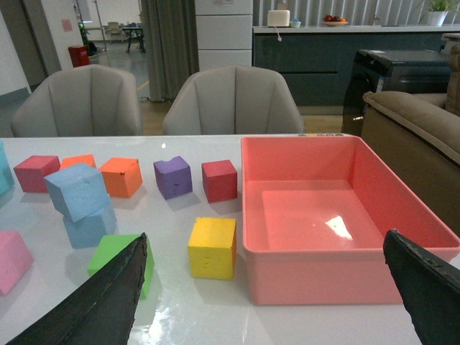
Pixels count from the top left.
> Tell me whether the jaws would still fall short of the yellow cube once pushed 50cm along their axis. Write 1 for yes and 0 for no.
0
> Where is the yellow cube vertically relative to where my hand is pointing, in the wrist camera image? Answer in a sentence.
In the end effector frame, the vertical misalignment between the approach axis and the yellow cube is 20.0cm down.
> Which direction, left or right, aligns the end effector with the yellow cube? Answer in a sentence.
Aligning the TCP with the yellow cube requires a shift to the left.
